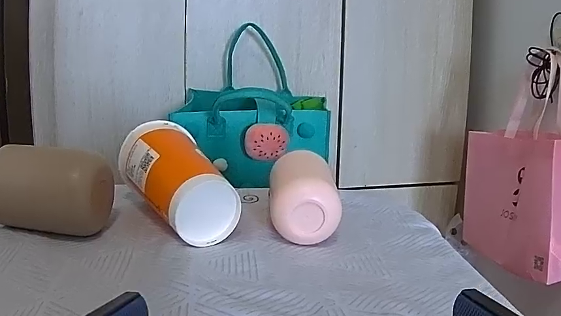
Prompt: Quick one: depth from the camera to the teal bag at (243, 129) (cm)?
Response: 87.8 centimeters

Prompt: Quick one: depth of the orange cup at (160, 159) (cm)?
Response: 42.2 centimeters

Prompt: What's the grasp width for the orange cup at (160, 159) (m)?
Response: 0.064 meters

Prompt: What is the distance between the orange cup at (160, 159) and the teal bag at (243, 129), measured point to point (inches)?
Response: 18.2 inches

